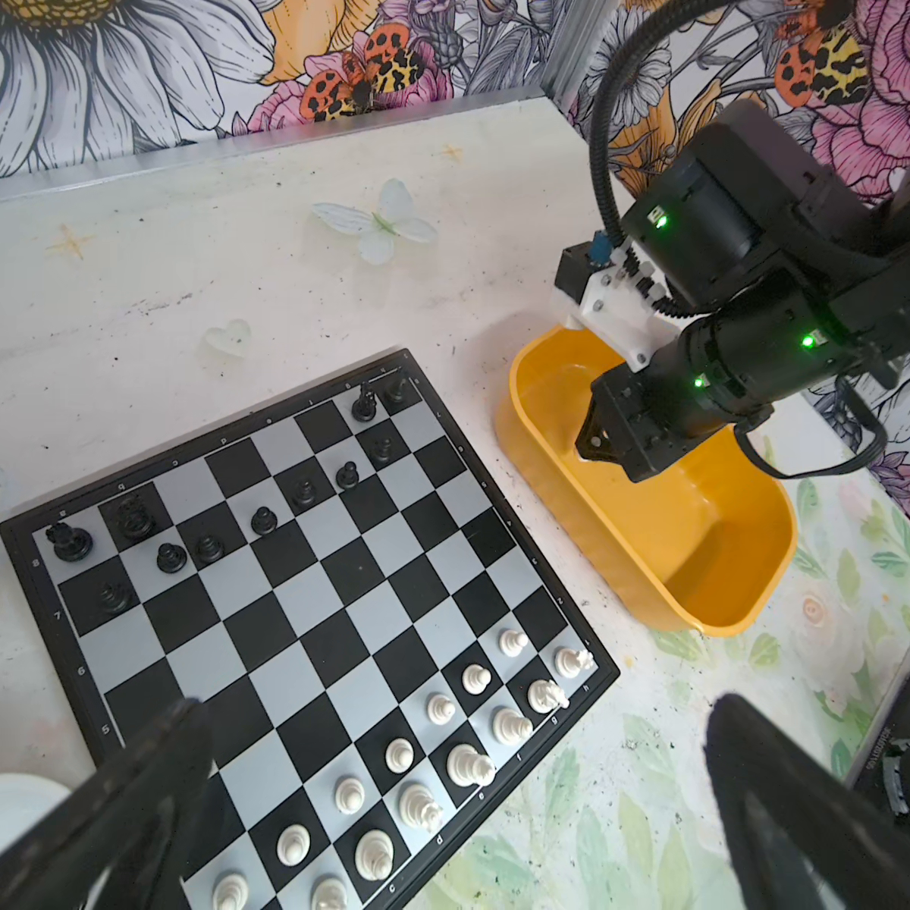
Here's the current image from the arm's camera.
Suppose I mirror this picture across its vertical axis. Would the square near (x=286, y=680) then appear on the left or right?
right
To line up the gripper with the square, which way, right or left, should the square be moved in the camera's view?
right
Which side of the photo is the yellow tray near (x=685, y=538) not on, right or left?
left
